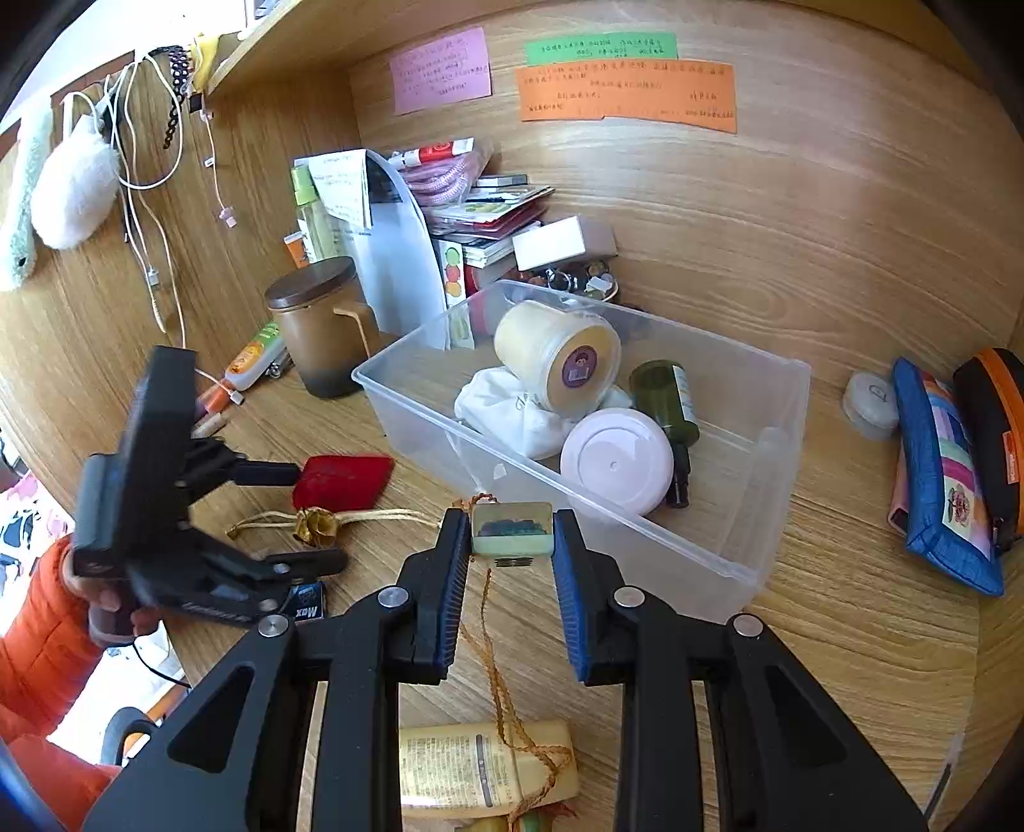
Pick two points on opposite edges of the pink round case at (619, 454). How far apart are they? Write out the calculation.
True size: about 6.1 cm
Opposite edges: (572, 429), (671, 482)
Apparent size = sqrt((671 - 572)^2 + (482 - 429)^2) = 112 px
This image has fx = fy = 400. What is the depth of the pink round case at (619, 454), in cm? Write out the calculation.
Distance = focal length * true size / apparent size = 400 * 6.1 / 112 = 21.8 cm
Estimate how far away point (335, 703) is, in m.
0.047
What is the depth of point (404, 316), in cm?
41.2
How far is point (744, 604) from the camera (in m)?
0.124
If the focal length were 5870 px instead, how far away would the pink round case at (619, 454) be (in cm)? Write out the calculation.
Distance = focal length * true size / apparent size = 5870 * 6.1 / 112 = 319.7 cm
